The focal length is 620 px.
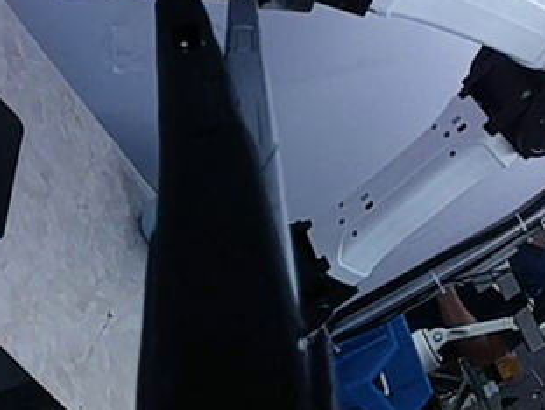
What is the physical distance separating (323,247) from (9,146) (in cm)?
30.2

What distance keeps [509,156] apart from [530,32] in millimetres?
137

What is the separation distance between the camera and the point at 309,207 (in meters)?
0.804

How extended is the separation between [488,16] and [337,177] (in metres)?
0.427

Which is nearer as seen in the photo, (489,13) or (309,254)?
(489,13)

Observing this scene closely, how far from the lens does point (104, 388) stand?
0.413 m

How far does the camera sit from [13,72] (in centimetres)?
51.8

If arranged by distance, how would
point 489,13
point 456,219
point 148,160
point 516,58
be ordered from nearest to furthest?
point 489,13
point 516,58
point 148,160
point 456,219

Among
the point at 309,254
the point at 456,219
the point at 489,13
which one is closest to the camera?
the point at 489,13

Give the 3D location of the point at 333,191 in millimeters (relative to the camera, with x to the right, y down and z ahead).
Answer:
(79, -16, 795)

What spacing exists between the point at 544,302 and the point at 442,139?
503 millimetres

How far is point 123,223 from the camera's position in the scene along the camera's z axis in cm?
58.1

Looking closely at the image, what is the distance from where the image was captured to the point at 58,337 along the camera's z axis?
1.303ft

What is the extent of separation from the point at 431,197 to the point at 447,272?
35.9 centimetres

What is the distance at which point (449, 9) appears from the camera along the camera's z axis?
36.3cm

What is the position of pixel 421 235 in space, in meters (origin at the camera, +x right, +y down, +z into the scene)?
(0.209, 0.045, 0.855)

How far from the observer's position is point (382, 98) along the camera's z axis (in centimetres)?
73.6

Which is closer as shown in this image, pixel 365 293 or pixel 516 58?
pixel 516 58

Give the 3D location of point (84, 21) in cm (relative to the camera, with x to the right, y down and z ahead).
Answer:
(-21.3, -20.6, 65.8)

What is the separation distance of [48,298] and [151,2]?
38.4cm

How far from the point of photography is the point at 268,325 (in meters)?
0.073

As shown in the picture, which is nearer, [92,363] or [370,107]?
[92,363]

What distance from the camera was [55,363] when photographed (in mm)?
379
